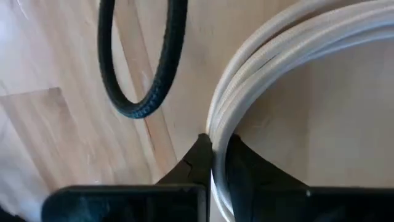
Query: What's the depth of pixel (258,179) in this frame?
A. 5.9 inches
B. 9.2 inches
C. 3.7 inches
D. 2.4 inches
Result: D. 2.4 inches
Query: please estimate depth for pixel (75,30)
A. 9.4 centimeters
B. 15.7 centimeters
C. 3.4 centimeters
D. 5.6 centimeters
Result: A. 9.4 centimeters
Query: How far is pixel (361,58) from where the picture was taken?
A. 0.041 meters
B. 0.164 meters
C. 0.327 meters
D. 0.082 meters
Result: D. 0.082 meters
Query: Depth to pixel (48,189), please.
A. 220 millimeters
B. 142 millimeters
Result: B. 142 millimeters
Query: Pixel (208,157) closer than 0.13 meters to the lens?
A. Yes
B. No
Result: A. Yes
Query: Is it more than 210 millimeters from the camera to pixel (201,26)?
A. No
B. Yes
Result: A. No
